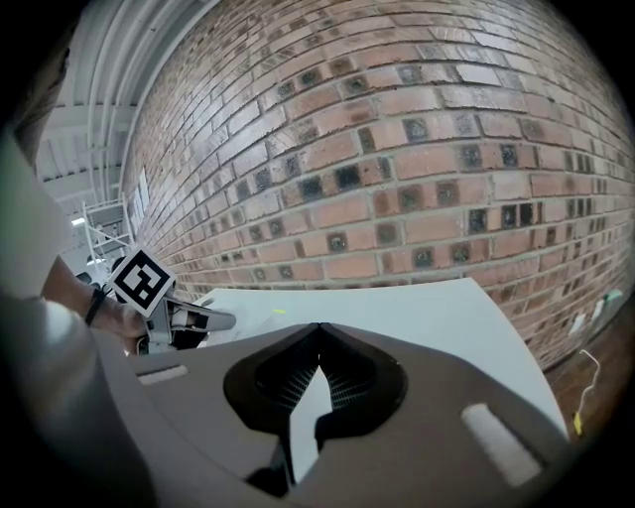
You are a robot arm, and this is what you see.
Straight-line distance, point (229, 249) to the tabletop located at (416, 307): 50.9 centimetres.
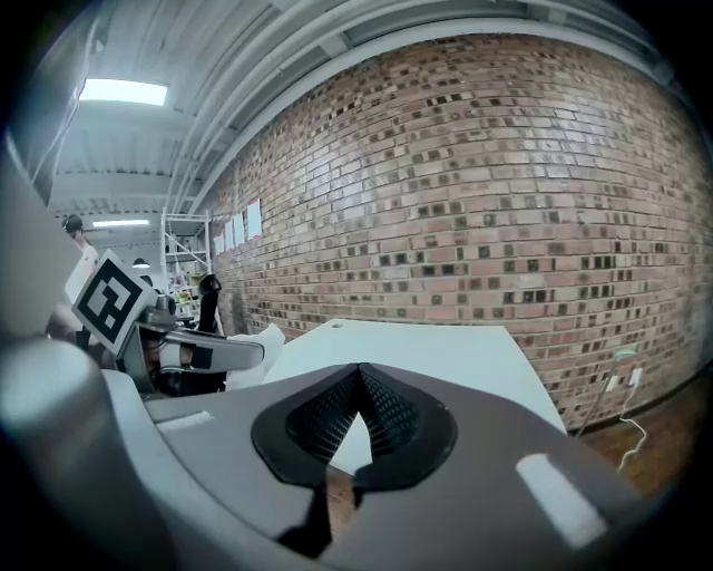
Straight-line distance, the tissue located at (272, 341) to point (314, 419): 15.1 centimetres.
